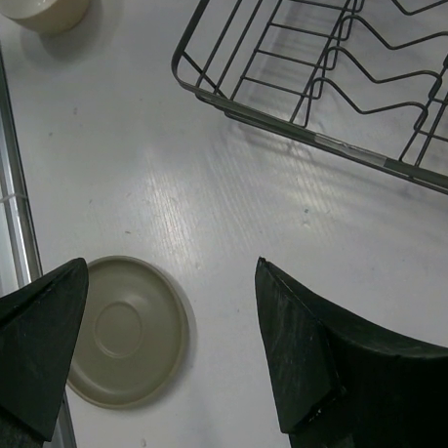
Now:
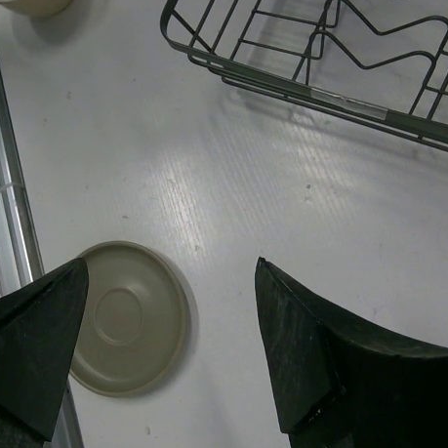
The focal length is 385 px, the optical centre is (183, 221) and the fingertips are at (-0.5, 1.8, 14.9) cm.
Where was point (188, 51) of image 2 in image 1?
[195, 90]
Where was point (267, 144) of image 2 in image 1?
[268, 170]
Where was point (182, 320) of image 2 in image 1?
[181, 335]
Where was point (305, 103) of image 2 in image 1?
[304, 142]
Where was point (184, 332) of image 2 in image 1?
[183, 346]
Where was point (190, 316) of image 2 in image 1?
[189, 331]
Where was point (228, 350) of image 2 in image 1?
[225, 365]
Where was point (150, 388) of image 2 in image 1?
[148, 401]
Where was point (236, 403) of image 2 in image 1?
[231, 417]
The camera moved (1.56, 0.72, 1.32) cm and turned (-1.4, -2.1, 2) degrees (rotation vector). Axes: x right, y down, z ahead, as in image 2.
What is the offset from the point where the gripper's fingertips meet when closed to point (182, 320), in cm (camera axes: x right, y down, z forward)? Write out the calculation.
Same point in image 1: (181, 335)
Lens distortion: small
Without the rotation = (181, 335) rotated by (1.4, 2.1, -2) degrees = (199, 325)
Parallax in x = 199 − 182 = 17 px
Pixels from centre = 199 − 183 = 16 px
Depth = (focal length × move right − pixels from centre × move ahead) / parallax = (385 × 1.56 − 16 × 1.32) / 17 = (600.6 − 21.12) / 17 = 579.48 / 17 = 34.1 cm
Right of the camera = (x − centre x) × depth / focal length = (182 − 183) × 34.1 / 385 = -0.1 cm
Down from the camera = (y − centre y) × depth / focal length = (320 − 221) × 34.1 / 385 = 8.8 cm
From the fingertips = (right, down, depth) − fingertips = (-0.1, 8.8, 34.1) − (-0.5, 1.8, 14.9) = (0.4, 7.0, 19.2) cm
Would the fingertips close on that exact spot? no
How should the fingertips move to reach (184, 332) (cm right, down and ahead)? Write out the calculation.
Same point in image 1: (183, 346)
Lens distortion: small
Without the rotation = (183, 346) rotated by (1.4, 2.1, -2) degrees = (201, 335)
Parallax in x = 201 − 184 = 17 px
Pixels from centre = 201 − 183 = 18 px
Depth = (focal length × move right − pixels from centre × move ahead) / parallax = (385 × 1.56 − 18 × 1.32) / 17 = (600.6 − 23.76) / 17 = 576.84 / 17 = 33.9 cm
Right of the camera = (x − centre x) × depth / focal length = (184 − 183) × 33.9 / 385 = 0.1 cm
Down from the camera = (y − centre y) × depth / focal length = (332 − 221) × 33.9 / 385 = 9.8 cm
From the fingertips = (right, down, depth) − fingertips = (0.1, 9.8, 33.9) − (-0.5, 1.8, 14.9) = (0.6, 8.0, 19.0) cm
Would the fingertips close on that exact spot? no
